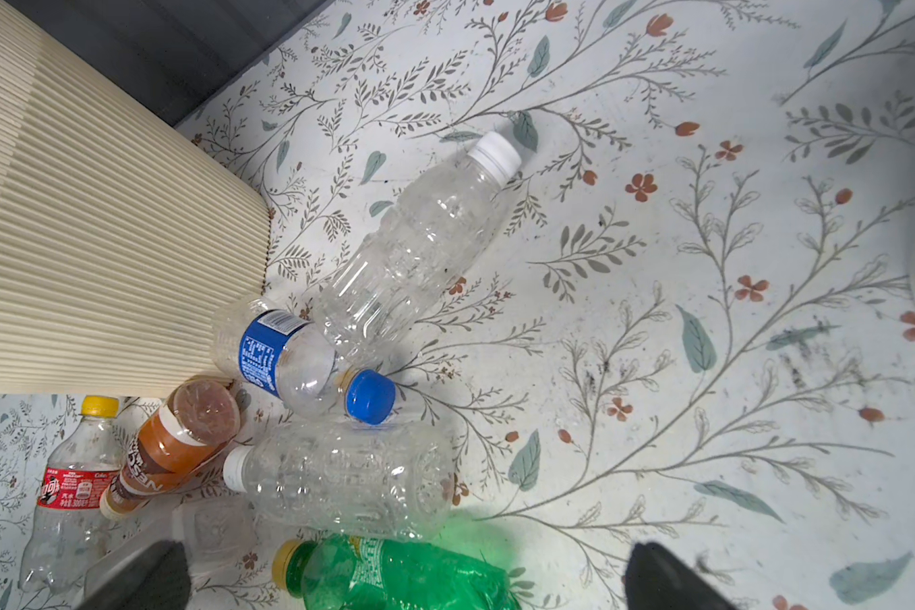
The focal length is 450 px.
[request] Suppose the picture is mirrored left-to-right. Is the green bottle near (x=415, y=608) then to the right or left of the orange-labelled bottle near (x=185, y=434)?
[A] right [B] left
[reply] [B]
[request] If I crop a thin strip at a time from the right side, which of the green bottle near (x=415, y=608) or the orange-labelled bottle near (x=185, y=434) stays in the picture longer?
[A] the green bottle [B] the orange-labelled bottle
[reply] [B]
